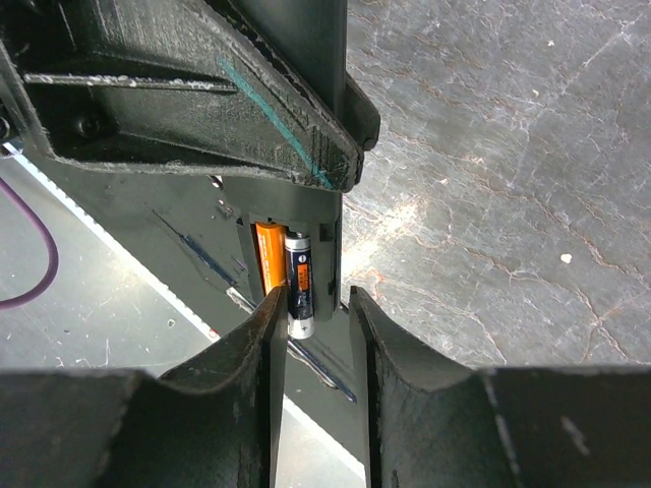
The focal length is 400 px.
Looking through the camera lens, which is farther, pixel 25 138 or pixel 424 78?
pixel 424 78

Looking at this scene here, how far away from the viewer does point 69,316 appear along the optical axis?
0.414 meters

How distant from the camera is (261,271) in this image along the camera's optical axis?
15.2 cm

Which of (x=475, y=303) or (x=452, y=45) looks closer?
(x=452, y=45)

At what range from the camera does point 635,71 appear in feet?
0.716

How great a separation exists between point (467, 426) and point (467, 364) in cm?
31.1

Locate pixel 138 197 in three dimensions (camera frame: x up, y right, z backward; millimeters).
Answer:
(39, -155, -331)

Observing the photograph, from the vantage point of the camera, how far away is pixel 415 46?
0.239 metres

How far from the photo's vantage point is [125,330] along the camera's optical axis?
40.0 cm

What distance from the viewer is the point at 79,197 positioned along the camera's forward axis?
346 mm

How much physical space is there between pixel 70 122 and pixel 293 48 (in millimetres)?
62

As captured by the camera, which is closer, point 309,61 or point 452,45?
point 309,61

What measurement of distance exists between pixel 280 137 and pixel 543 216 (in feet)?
0.742

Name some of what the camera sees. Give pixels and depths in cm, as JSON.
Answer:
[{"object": "orange battery", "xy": [270, 259], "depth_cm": 14.2}, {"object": "dark blue battery", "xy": [297, 280], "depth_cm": 14.4}]

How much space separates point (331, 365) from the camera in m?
0.354

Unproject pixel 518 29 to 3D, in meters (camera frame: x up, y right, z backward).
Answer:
(0.122, 0.111, -0.224)

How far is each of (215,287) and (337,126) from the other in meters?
0.280

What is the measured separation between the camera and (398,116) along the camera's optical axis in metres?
0.258
